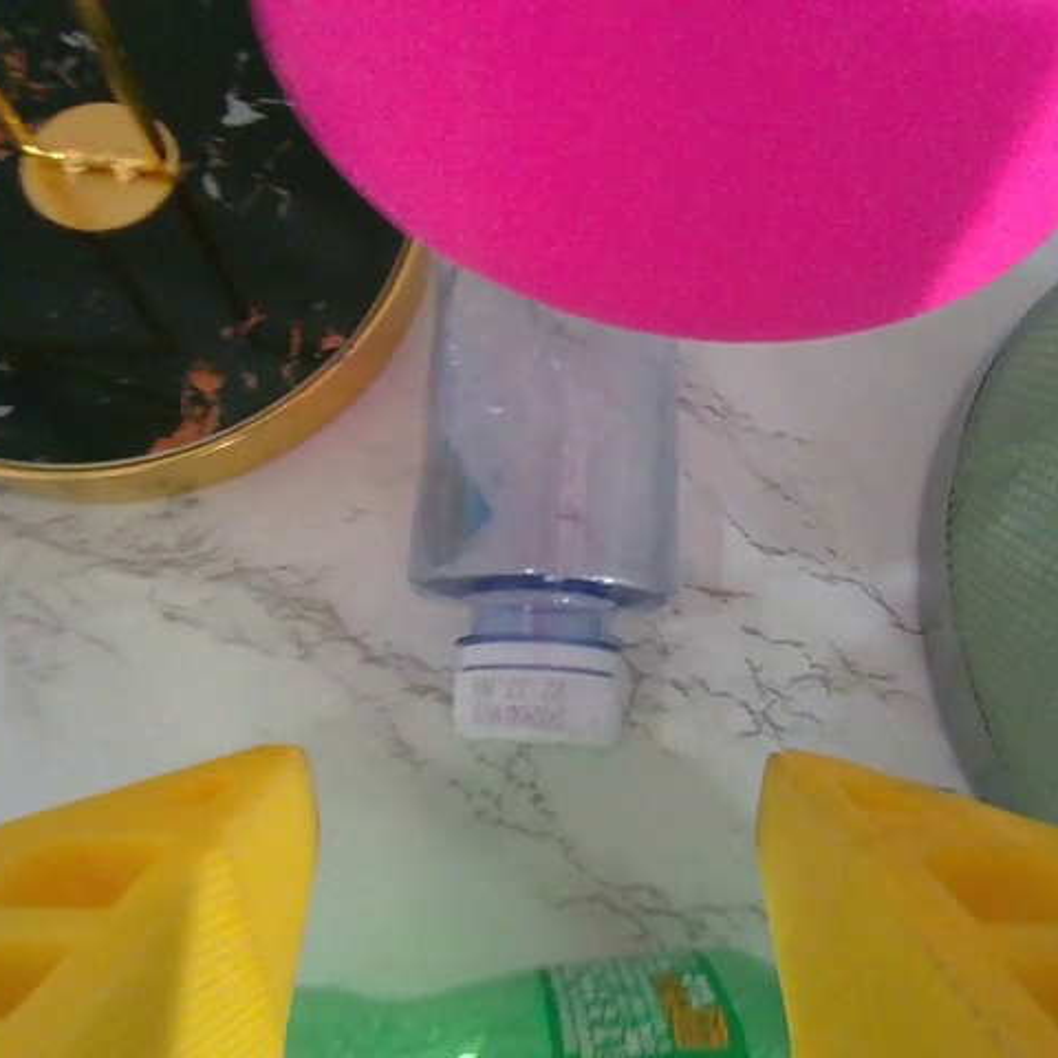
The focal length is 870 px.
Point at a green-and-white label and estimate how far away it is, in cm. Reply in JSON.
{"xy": [657, 1003], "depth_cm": 14.4}
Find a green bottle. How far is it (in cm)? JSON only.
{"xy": [706, 1003], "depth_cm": 14.4}
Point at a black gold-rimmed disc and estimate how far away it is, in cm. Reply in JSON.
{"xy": [148, 358], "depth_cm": 19.2}
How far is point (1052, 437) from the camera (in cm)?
16.3
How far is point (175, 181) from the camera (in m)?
0.203
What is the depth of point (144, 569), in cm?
20.0
